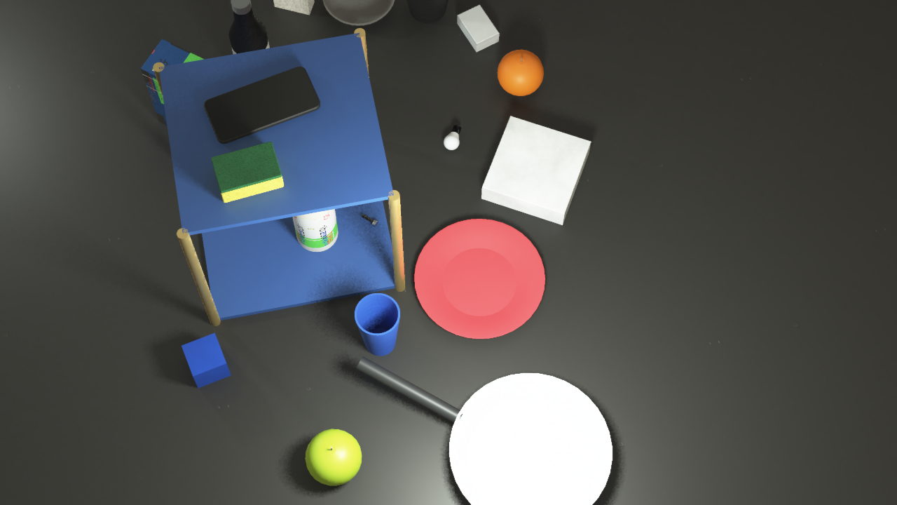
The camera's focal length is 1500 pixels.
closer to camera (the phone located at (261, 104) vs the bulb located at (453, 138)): phone
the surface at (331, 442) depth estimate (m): 2.2
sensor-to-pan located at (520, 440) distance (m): 2.3
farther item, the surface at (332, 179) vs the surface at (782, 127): surface at (782, 127)
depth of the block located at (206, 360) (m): 2.3
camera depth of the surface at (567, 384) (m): 2.2
